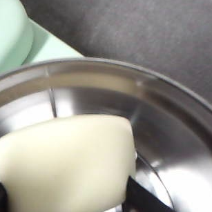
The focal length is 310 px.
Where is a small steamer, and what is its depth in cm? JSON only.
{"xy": [198, 156], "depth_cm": 12.4}
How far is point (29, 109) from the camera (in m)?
0.14
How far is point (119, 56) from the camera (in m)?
0.28
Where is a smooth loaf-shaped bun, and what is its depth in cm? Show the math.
Location: (60, 166)
Endpoints: (4, 187), (135, 150)
Apparent size = √((135 - 4)² + (187 - 150)²) = 136 px
Actual size ≈ 5.1 cm
Distance = focal length × actual size / apparent size = 310 × 5.1 / 136 = 11.6 cm
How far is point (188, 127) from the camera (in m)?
0.12
